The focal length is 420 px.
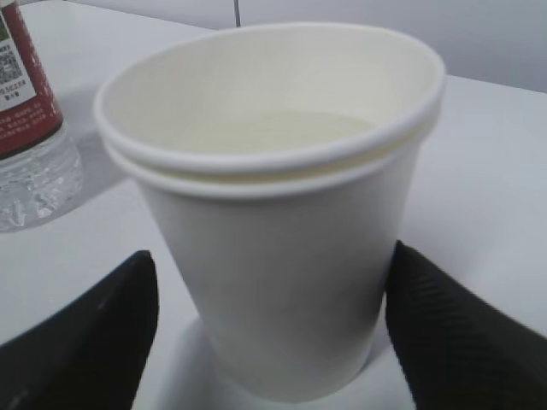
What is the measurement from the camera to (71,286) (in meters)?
0.165

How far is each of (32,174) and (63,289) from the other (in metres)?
0.056

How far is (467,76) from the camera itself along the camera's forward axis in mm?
337

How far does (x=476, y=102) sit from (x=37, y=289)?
0.259m

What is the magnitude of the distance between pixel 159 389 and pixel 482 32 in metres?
0.320

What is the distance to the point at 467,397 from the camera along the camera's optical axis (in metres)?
0.076

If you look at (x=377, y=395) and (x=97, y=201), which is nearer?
(x=377, y=395)

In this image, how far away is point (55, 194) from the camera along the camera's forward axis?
20.1 cm

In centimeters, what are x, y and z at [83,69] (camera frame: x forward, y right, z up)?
(39.6, -18.0, 11.2)

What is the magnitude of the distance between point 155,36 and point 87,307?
44.3 centimetres

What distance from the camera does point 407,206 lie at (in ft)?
0.610

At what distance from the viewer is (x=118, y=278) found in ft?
0.326

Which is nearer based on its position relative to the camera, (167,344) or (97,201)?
(167,344)

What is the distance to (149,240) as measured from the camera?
18.3 centimetres

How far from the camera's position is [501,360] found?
68 millimetres

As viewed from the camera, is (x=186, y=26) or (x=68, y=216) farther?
(x=186, y=26)

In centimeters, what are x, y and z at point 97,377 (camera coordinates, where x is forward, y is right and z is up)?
(8.3, -3.5, -3.7)

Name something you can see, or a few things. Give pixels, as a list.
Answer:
- cup [273,255]
